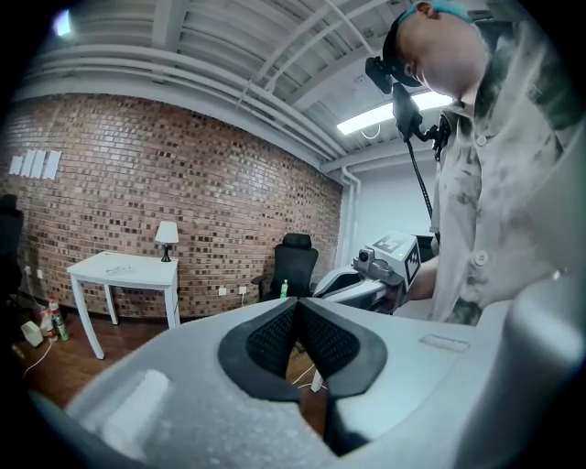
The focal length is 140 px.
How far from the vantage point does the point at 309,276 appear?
147.4 centimetres

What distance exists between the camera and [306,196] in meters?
2.16

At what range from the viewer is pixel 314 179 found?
88.88 inches

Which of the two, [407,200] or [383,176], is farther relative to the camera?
[383,176]

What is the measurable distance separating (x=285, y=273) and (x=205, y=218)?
3.382 feet

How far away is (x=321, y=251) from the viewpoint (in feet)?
8.26

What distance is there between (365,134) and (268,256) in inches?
97.88

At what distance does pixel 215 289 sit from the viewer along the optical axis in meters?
1.36

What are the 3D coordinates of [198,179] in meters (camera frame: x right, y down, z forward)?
(-0.961, -0.532, 1.179)

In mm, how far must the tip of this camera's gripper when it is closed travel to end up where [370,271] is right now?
164

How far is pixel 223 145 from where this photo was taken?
4.242ft

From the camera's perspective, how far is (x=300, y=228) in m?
2.13

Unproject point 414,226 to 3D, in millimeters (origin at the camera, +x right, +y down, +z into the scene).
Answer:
(1806, -93, 1695)

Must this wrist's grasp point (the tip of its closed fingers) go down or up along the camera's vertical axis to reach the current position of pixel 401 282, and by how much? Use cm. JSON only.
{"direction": "down", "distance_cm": 2.3}

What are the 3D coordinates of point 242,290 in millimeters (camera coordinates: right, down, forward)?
(-634, 711, 1564)

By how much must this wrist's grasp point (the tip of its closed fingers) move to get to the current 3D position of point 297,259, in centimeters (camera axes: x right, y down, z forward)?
(2.6, 24.5, 140.8)

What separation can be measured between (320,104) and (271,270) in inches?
93.41

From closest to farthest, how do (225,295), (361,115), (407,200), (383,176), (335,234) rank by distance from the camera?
(361,115)
(225,295)
(407,200)
(383,176)
(335,234)

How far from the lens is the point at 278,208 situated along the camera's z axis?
1.84 metres

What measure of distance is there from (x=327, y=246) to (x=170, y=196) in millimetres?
2476

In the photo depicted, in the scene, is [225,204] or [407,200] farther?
[407,200]

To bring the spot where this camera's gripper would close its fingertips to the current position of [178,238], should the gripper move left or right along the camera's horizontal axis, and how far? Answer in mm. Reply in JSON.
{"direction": "left", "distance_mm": 1030}

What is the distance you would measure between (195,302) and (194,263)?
0.45 m

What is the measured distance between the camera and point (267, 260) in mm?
1787

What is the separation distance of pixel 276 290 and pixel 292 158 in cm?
182.3

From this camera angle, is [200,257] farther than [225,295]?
No

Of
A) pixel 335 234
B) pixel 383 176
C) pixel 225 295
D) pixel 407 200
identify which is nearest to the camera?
pixel 225 295
